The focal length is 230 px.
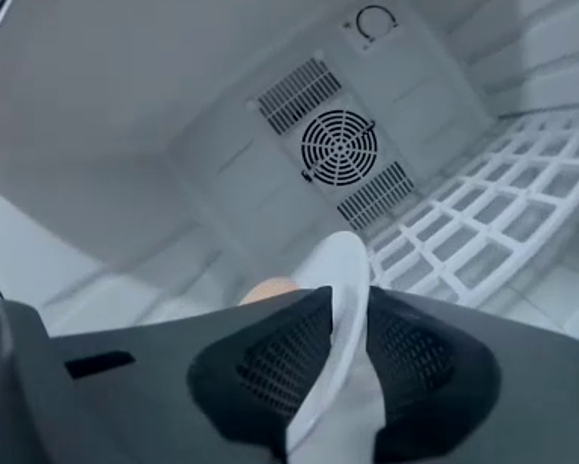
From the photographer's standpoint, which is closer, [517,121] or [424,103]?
[517,121]

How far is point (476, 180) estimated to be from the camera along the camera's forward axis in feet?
0.454

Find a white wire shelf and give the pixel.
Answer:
(501, 195)

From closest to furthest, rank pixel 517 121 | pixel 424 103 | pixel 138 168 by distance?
pixel 517 121
pixel 424 103
pixel 138 168

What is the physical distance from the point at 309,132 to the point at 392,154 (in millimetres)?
96

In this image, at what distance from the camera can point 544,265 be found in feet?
0.556

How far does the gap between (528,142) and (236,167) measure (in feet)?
0.946

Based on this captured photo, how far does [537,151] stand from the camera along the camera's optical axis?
96mm

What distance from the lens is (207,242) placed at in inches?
10.31

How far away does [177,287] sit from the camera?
0.199 metres

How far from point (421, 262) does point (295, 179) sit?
161 mm

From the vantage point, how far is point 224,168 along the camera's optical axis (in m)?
0.257

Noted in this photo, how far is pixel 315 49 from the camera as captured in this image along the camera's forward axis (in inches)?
7.65

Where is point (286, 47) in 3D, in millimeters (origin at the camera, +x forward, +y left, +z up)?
(197, 14, 194)

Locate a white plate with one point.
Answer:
(346, 301)

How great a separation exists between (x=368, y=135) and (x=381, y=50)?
0.099m

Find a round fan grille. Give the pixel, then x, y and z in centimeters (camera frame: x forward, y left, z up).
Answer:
[331, 150], at (22.7, -4.3, 8.5)

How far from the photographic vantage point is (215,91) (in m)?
0.219

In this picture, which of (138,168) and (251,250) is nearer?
(138,168)

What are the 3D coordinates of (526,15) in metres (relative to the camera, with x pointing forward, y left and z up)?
(0.057, -0.163, 0.149)
